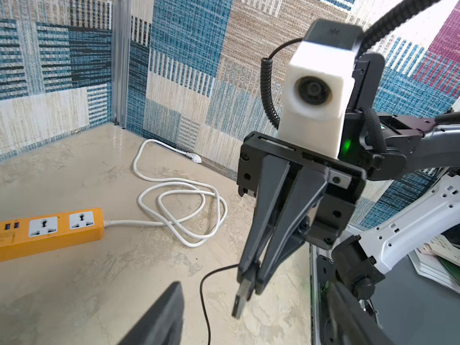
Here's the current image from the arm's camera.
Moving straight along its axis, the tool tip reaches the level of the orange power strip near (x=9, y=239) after 7.3 in.
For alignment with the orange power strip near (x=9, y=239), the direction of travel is left.
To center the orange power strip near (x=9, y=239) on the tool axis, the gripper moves 14.6 in left and 5.8 in down.
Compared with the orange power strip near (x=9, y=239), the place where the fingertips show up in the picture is lower.
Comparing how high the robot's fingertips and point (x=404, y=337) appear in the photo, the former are higher.
